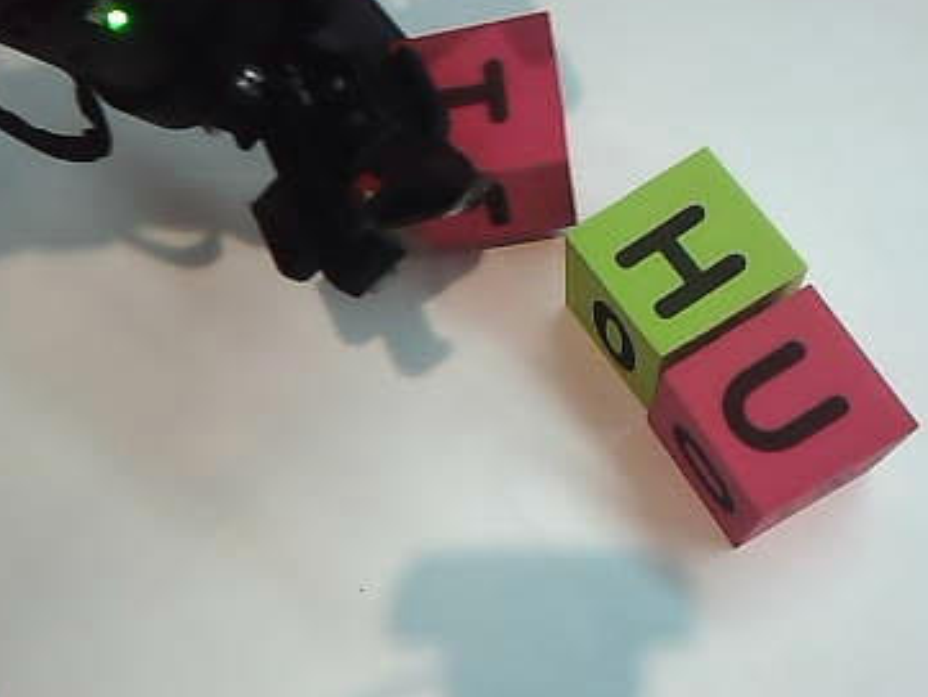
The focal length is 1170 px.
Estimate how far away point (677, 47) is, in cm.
42.3
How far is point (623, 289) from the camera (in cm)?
34.3
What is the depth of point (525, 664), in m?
0.363
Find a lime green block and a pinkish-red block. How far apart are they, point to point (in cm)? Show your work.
Lime green block: at (674, 261), depth: about 34.4 cm
Pinkish-red block: at (772, 415), depth: about 32.5 cm
Difference in the image plane: about 5.2 cm
Depth difference = 34.4 - 32.5 = 1.9 cm
Straight-line distance = sqrt(difference in the image plane^2 + depth difference^2) = sqrt(5.2^2 + 1.9^2) = 5.5 cm
